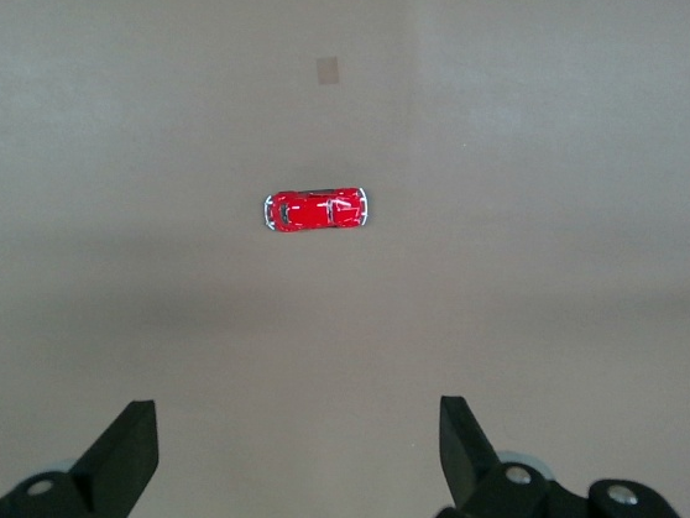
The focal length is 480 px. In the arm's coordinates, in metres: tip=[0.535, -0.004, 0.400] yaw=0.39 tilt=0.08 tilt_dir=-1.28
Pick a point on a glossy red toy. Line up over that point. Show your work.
Glossy red toy: at (336, 208)
Going straight down, the gripper lands at: (324, 226)
Error right in the image: about 0.014 m
Error up in the image: about 0.021 m
Image right, in the arm's axes = (cos(yaw), sin(yaw)) = (cos(0.39), sin(0.39)) = (0.925, 0.380)
Image up, in the arm's axes = (-sin(yaw), cos(yaw)) = (-0.380, 0.925)
Move = error right * image right + error up * image up = 0.014 * (0.925, 0.380) + 0.021 * (-0.380, 0.925) = (0.005, 0.025) m
Target = tip + move = (0.535, -0.004) + (0.005, 0.025) = (0.540, 0.021) m
Distance to move = sqrt(0.005^2 + 0.025^2) = 0.025 m
Lined up before moving (within 0.02 m)? 0.025 >= 0.02, so no
